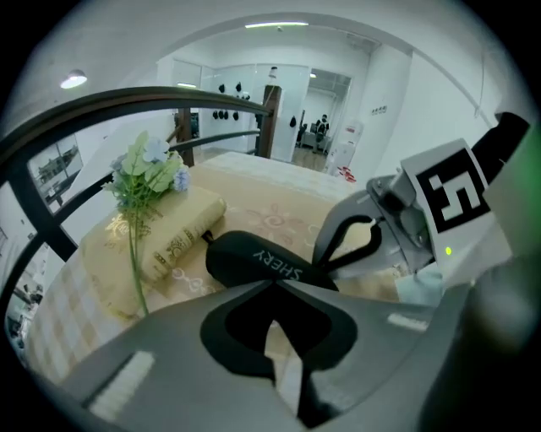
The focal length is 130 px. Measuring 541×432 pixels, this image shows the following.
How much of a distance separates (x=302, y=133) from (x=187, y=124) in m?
4.107

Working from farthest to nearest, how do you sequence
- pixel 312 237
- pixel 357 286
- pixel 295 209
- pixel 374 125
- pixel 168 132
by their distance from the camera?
pixel 168 132, pixel 374 125, pixel 295 209, pixel 312 237, pixel 357 286

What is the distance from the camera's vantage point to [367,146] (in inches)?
53.28

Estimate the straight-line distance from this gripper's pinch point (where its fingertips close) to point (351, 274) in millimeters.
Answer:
79

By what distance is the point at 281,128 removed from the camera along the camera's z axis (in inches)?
108.46

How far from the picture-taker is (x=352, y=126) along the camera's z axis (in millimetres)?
1617

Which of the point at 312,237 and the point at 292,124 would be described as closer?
the point at 312,237

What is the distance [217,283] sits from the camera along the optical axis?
0.140 m

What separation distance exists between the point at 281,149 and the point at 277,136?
0.362 meters

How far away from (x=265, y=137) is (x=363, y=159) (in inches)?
51.63

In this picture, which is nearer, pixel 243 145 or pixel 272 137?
pixel 272 137

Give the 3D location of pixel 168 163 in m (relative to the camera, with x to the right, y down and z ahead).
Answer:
(-0.160, -0.085, 0.157)

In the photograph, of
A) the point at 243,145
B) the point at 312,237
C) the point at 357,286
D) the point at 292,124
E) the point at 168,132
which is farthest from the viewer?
the point at 243,145

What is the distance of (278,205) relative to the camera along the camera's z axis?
27.9 centimetres

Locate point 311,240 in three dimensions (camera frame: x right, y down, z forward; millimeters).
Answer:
(70, 40, 215)

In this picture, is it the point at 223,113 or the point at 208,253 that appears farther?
the point at 223,113

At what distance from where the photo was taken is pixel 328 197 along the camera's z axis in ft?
1.135

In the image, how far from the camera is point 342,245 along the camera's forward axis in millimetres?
217

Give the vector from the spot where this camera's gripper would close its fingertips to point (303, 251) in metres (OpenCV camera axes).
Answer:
(0.042, 0.001, 0.086)

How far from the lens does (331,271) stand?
0.130 m

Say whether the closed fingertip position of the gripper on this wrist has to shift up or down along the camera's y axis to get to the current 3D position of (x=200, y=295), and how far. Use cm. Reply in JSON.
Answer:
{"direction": "down", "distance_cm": 3.8}

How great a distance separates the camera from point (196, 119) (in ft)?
9.128

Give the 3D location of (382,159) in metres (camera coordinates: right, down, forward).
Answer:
(1.170, -0.626, 1.020)

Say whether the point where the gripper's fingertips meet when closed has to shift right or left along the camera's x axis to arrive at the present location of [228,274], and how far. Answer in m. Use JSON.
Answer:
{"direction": "left", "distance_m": 0.052}

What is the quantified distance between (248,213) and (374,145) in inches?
72.64

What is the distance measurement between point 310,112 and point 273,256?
204.07 inches

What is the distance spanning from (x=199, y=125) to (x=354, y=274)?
14.612 feet
